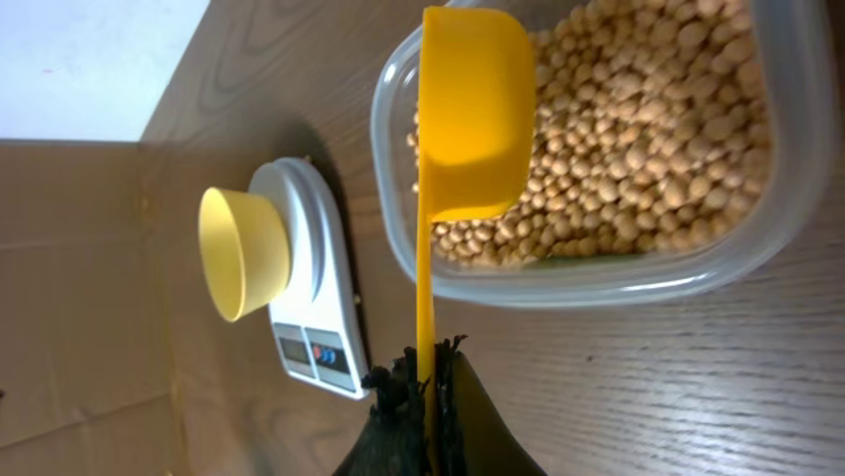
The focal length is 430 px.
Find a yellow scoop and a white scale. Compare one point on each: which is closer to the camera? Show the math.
Yellow scoop: at (477, 57), depth ~ 11.5 cm
White scale: at (312, 310), depth ~ 39.4 cm
Compare the depths: 11.5 < 39.4
Answer: yellow scoop
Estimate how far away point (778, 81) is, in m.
0.102
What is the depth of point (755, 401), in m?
0.169
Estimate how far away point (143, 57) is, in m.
0.670
